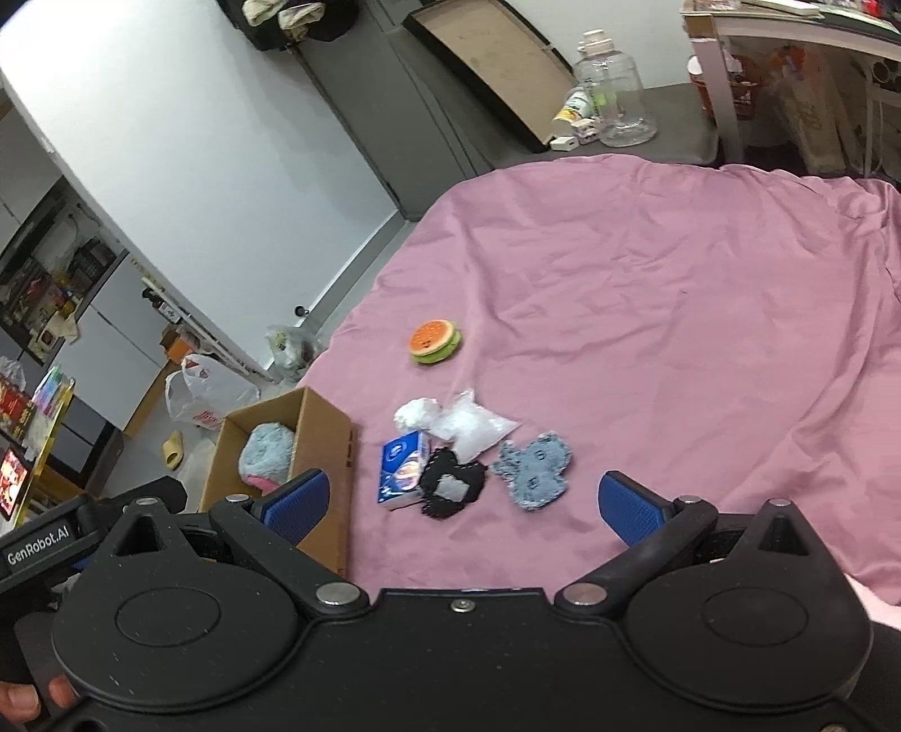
### After a horizontal flip of this frame, like a selfie preview, where would the fluffy blue plush appear: left or right?
right

### To crop this photo so the white wad is cut out but the fluffy blue plush stays in, which side should be trimmed: right or left?
right

### With pixel rows counted downward from the top edge, which has the larger row number, the burger toy or the blue tissue pack?
the blue tissue pack

